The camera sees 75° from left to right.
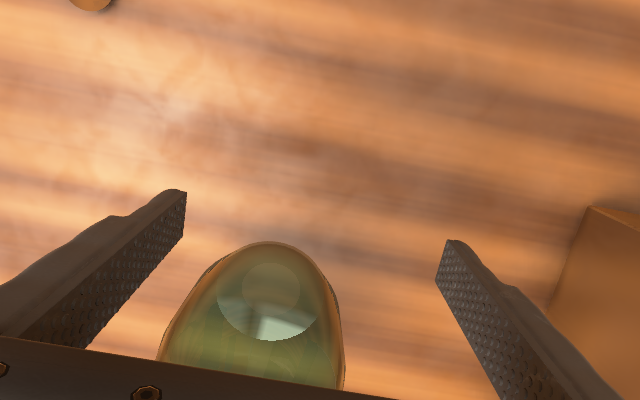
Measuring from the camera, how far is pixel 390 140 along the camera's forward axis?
259mm

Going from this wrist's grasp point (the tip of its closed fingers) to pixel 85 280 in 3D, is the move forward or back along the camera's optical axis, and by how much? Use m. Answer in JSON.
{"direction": "back", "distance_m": 0.093}

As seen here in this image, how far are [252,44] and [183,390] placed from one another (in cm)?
21.4

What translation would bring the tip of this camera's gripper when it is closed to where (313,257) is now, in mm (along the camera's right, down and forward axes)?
(-2, 20, 74)

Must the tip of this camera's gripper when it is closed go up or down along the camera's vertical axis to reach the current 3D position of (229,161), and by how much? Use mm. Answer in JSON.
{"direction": "up", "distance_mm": 43}

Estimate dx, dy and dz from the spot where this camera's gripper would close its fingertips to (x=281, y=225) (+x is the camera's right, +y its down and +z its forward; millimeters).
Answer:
(-23, -2, 67)

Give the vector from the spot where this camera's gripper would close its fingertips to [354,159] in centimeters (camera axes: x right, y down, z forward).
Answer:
(2.4, -4.4, 5.5)

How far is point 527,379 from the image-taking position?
0.399 ft

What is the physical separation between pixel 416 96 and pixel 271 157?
0.096 m

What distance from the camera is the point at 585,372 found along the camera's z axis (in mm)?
116

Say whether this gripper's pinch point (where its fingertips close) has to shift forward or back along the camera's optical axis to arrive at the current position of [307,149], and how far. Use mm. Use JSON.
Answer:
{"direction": "forward", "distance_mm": 53}

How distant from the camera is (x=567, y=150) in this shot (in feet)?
0.854

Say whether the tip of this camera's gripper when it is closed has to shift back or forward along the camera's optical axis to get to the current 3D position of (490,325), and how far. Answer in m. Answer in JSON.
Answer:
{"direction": "back", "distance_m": 0.058}

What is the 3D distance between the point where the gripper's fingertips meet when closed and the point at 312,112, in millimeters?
86

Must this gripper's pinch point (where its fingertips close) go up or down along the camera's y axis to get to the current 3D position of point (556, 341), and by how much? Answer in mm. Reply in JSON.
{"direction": "down", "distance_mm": 25}

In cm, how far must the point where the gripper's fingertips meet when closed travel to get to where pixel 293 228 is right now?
6.9

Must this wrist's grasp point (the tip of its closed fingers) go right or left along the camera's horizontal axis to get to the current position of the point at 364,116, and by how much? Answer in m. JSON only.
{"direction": "right", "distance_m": 0.030}

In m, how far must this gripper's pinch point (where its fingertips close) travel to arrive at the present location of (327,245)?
0.072

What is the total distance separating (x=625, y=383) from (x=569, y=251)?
0.287 ft

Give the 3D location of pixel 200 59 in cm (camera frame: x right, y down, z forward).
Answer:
(-7.1, -8.3, 24.6)
